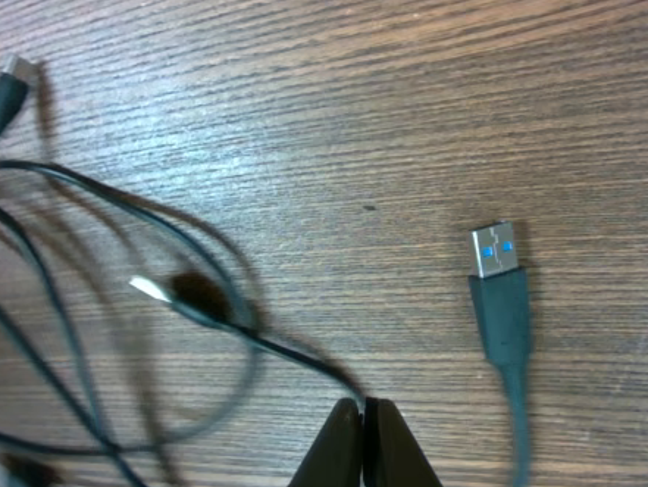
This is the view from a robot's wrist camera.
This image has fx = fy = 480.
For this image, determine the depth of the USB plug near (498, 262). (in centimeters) 12.8 centimeters.
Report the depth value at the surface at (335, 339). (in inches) 6.0 inches.
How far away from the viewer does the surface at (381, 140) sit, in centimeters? 13.6 centimeters.
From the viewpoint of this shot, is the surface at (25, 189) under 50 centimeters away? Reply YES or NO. YES.
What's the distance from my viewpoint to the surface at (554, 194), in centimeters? 12.1 centimeters.
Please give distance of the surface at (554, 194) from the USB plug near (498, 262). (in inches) 0.9 inches.
